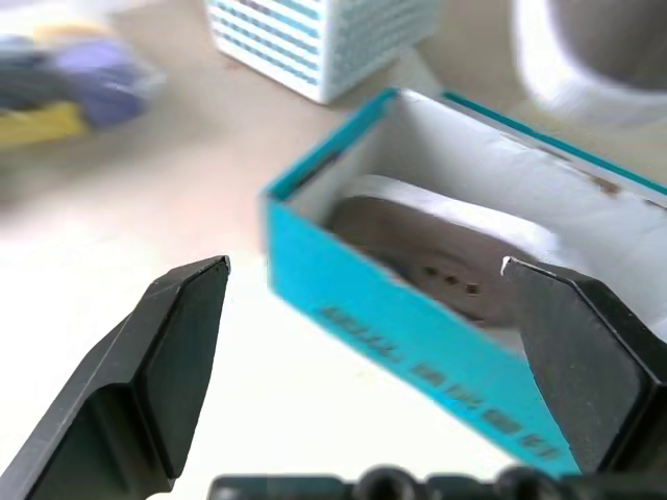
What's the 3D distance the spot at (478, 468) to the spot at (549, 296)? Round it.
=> 6 inches
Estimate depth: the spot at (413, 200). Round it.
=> 10 inches
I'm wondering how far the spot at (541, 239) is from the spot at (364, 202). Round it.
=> 4 inches
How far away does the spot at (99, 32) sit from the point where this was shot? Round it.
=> 14 inches
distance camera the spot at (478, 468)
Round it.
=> 8 inches
